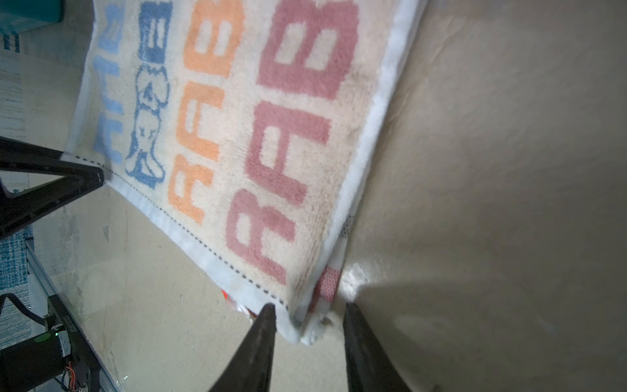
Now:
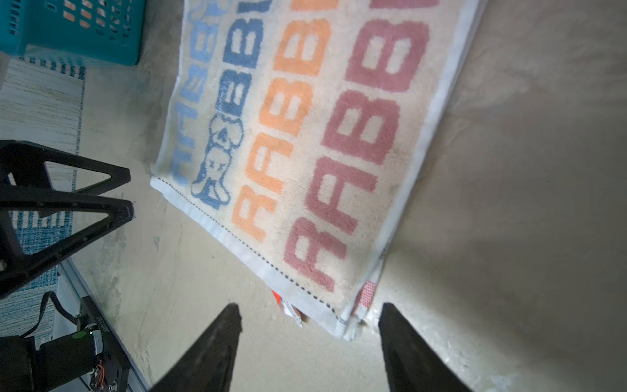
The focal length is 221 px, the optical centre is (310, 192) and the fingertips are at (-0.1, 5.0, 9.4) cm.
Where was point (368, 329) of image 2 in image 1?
[333, 329]
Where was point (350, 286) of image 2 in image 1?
[302, 276]
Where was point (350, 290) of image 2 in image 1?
[303, 281]
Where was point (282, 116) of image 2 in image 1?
[210, 53]
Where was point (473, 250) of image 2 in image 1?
[470, 218]
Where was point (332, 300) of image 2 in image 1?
[285, 295]
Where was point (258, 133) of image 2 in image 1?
[186, 83]
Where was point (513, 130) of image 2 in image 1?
[537, 22]
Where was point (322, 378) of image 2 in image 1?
[283, 387]
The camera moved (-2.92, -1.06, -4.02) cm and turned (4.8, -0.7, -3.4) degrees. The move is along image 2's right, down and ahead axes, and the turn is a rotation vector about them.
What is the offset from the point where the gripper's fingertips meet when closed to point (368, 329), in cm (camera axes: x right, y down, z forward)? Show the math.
In image 1: (333, 329)
Lens distortion: small
Corrected for the turn = (333, 329) rotated by (-4.8, 0.7, 3.4) degrees = (328, 358)
Parallax in x = 328 - 368 = -40 px
Pixels from centre = 328 - 310 = 18 px
Depth = (focal length * move right - pixels from centre * move ahead) / parallax = (221 * (-2.92) - 18 * (-4.02)) / (-40) = (-645.32 - (-72.36)) / (-40) = -572.96 / (-40) = 14.3 cm
Right of the camera: about 3.8 cm
Down from the camera: about 8.3 cm
From the fingertips = (right, down, depth) - fingertips = (3.8, 8.3, 14.3) - (-0.1, 5.0, 9.4) = (3.9, 3.3, 4.9) cm
Would the fingertips close on that exact spot? no
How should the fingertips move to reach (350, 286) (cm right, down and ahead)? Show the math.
In image 1: (302, 276)
Lens distortion: small
Corrected for the turn = (302, 276) rotated by (-4.8, 0.7, 3.4) degrees = (299, 297)
Parallax in x = 299 - 350 = -51 px
Pixels from centre = 299 - 310 = -11 px
Depth = (focal length * move right - pixels from centre * move ahead) / parallax = (221 * (-2.92) - (-11) * (-4.02)) / (-51) = (-645.32 - 44.22) / (-51) = -689.54 / (-51) = 13.5 cm
Right of the camera: about 2.5 cm
Down from the camera: about 5.3 cm
From the fingertips = (right, down, depth) - fingertips = (2.5, 5.3, 13.5) - (-0.1, 5.0, 9.4) = (2.6, 0.3, 4.1) cm
Would the fingertips close on that exact spot? no
